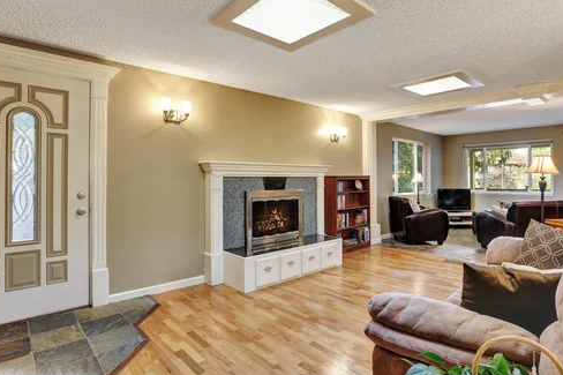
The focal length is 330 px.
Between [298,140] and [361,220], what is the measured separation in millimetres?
1901

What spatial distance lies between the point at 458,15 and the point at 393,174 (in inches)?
196

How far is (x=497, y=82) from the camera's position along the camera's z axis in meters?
3.67

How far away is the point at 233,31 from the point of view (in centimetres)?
249

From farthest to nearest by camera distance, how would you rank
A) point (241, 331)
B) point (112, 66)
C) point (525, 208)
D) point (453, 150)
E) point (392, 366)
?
point (453, 150)
point (525, 208)
point (112, 66)
point (241, 331)
point (392, 366)

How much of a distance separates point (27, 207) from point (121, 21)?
1.73 meters

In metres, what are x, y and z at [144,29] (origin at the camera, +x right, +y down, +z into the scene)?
(-1.03, -1.20, 2.50)

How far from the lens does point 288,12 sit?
2.23 metres

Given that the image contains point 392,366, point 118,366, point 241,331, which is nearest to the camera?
point 392,366

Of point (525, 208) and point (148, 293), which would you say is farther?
point (525, 208)

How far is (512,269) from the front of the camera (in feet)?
4.40

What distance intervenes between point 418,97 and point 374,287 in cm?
260

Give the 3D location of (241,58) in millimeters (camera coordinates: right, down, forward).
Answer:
(-366, -1208, 3041)

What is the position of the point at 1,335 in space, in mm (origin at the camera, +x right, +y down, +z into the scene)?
(-2082, 1097, 2594)

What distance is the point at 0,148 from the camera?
2.71 m

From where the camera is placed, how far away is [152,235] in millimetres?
3459

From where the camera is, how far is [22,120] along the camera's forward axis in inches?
110

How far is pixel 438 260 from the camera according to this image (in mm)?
4613

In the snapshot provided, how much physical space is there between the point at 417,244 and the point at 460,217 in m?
2.66

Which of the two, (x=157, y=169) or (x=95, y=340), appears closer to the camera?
(x=95, y=340)

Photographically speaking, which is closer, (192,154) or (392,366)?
(392,366)

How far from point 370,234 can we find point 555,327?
4.80 meters

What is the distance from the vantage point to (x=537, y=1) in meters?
1.99
